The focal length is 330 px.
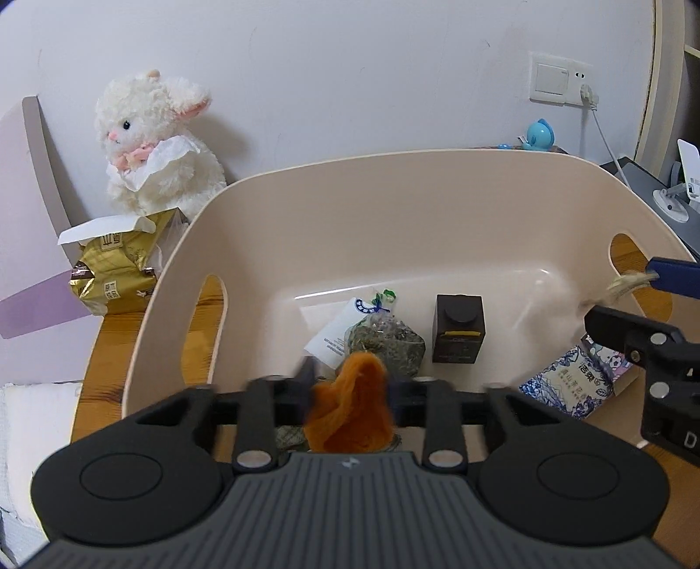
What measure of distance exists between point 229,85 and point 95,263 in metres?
0.289

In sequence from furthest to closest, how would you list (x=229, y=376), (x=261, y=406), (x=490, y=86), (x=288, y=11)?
(x=490, y=86)
(x=288, y=11)
(x=229, y=376)
(x=261, y=406)

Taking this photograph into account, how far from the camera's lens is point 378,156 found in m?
0.208

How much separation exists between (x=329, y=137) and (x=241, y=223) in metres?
0.298

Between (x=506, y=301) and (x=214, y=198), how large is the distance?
9.49 inches

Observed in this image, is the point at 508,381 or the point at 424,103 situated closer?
the point at 508,381

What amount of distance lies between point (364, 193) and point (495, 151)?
0.102 meters

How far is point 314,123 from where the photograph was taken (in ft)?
1.419

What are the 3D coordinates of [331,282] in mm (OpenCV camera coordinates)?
(-17, -4, 275)

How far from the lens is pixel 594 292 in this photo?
0.720 ft

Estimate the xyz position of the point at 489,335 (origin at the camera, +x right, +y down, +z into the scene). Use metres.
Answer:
(0.108, 0.038, 0.239)

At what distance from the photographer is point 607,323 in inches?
4.37

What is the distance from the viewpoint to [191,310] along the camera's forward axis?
0.168 m

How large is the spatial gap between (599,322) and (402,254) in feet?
0.551

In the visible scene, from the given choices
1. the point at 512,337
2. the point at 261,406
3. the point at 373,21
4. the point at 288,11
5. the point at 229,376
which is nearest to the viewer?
the point at 261,406

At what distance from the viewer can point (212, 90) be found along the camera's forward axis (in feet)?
1.191

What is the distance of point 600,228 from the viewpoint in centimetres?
20.3

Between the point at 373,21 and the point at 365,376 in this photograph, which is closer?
the point at 365,376

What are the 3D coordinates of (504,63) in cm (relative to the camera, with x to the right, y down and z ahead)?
(24.5, -35.9, 39.3)

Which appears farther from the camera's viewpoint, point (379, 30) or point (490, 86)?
point (490, 86)

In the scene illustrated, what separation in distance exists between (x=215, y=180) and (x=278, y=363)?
26.8 centimetres

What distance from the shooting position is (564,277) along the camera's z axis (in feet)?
0.834

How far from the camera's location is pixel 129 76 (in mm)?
257
